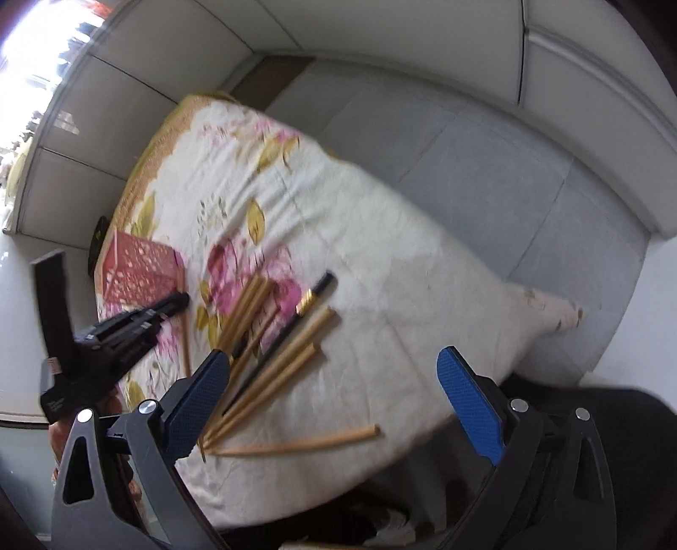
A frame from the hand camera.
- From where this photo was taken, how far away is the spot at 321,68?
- Its depth is about 69.4 centimeters.
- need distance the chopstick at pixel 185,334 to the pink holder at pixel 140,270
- I'd say 9.8 centimeters.
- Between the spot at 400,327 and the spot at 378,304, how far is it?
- About 2.2 centimeters.
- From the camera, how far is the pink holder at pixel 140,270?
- Its depth is about 25.2 centimeters.
